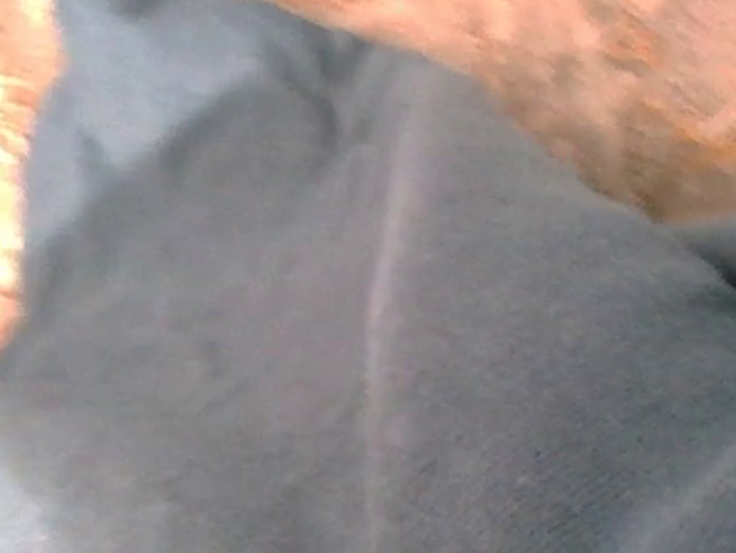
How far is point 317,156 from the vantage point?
0.824 feet

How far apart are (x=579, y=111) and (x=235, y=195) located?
102mm

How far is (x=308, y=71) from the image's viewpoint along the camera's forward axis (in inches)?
10.23

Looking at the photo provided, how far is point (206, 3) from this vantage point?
0.28m

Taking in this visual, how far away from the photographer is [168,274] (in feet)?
0.87

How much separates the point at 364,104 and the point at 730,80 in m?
0.09

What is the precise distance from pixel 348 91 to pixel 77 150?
0.364ft

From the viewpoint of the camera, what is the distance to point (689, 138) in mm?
205

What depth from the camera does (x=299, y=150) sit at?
25.5cm

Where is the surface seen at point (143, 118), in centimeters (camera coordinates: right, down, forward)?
(-7.2, -5.0, 28.9)

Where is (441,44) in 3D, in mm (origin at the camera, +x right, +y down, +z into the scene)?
(20, -61, 241)

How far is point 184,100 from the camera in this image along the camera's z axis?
280mm

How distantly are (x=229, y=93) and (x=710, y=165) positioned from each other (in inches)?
5.54

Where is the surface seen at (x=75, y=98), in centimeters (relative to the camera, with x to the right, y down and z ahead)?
(-9.9, -6.0, 30.7)

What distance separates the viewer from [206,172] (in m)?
0.27

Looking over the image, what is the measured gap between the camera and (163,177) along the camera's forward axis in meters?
0.28

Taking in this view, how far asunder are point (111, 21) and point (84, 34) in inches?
0.50
